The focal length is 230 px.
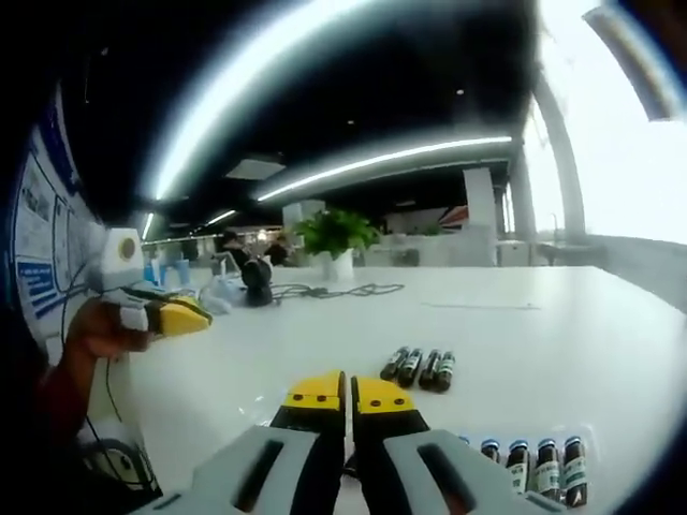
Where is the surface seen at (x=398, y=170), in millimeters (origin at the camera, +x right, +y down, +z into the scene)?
(1011, -2158, 4820)

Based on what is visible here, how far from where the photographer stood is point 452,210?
5.03 meters

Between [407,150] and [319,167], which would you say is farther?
[319,167]

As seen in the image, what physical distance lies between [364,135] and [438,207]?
266.1 centimetres

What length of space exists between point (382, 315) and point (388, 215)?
536.4 centimetres

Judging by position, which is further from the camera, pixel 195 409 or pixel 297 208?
pixel 297 208

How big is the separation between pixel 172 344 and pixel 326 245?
27.62 inches

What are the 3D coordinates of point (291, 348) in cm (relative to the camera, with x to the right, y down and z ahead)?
(-10.8, 14.3, 35.6)

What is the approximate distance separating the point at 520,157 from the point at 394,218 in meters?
3.41

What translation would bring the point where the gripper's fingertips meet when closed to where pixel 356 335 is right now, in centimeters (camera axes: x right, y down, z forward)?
(-0.7, 7.4, 27.0)

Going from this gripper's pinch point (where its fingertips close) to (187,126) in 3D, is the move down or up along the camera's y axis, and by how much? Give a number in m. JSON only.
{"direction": "up", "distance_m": 2.072}

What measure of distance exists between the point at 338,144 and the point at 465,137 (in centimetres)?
237.7

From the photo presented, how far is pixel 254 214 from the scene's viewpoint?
5.82 meters

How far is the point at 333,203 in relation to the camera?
6047 mm

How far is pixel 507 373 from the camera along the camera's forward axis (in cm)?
20.8

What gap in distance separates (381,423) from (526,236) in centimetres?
507.5

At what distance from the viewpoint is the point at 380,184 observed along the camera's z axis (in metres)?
5.49

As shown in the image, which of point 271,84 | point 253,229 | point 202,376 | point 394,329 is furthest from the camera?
point 253,229

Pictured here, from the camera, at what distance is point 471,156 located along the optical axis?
4068 mm

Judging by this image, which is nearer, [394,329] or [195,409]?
[195,409]

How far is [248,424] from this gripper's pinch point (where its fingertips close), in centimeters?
16.6

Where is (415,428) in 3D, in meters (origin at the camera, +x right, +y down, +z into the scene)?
(0.022, 0.060, 0.064)

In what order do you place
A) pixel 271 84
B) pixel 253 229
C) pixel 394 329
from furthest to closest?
pixel 253 229, pixel 271 84, pixel 394 329

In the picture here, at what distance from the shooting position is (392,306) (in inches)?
21.84

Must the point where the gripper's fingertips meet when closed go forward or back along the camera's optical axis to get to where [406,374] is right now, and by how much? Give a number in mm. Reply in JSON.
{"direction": "forward", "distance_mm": 105}

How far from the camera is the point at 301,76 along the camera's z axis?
1919 millimetres

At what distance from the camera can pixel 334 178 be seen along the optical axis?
5.19 meters
